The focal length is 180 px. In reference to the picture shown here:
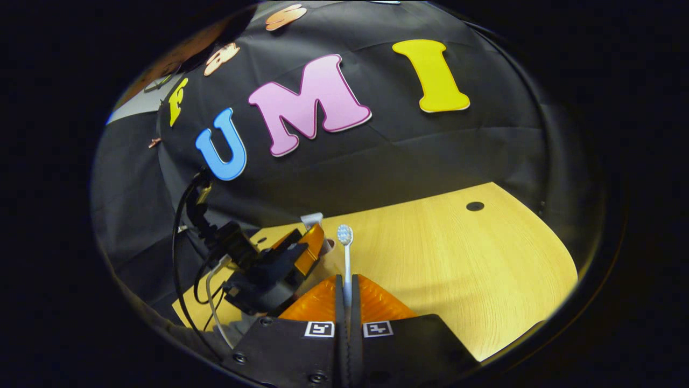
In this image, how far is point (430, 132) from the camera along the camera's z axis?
42.2 cm

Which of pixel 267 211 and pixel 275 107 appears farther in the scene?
pixel 267 211

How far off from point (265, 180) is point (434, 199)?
2.056ft

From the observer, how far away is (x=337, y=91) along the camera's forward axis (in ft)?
1.33

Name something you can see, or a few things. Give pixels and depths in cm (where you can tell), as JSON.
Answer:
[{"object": "toothbrush", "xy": [345, 253]}, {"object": "wooden table", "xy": [458, 258], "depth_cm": 25.7}]

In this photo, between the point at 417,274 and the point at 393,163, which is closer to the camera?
the point at 417,274

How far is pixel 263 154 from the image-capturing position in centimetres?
56.3

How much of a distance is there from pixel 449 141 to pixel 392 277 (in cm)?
44.7

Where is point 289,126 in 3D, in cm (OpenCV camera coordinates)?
(-17.5, -26.2, 49.1)

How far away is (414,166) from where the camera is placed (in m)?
0.50

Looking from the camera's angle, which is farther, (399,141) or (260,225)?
(260,225)

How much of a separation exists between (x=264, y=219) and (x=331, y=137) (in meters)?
0.58

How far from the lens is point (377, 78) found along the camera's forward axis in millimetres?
365

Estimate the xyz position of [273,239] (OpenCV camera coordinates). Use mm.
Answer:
(-301, 193, 668)

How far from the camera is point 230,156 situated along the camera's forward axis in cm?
58.7

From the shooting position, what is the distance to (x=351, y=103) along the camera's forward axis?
421mm

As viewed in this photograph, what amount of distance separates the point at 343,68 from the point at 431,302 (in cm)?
64.7

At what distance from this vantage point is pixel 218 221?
0.82 meters
